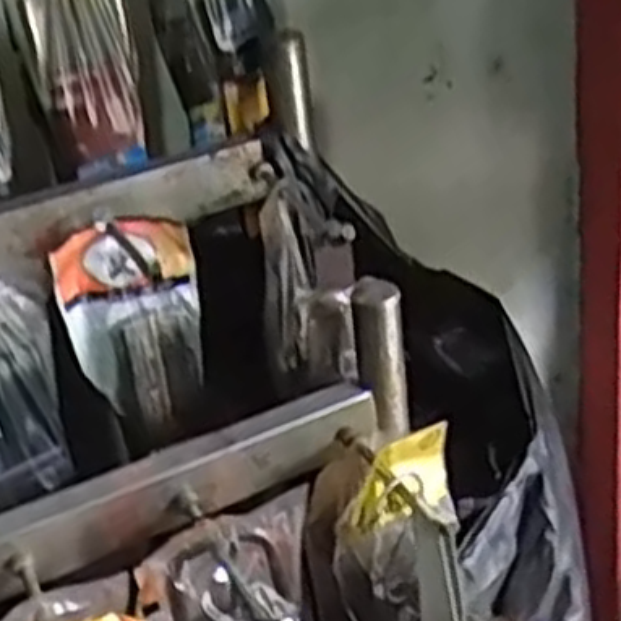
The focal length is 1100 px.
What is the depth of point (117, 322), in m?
0.52
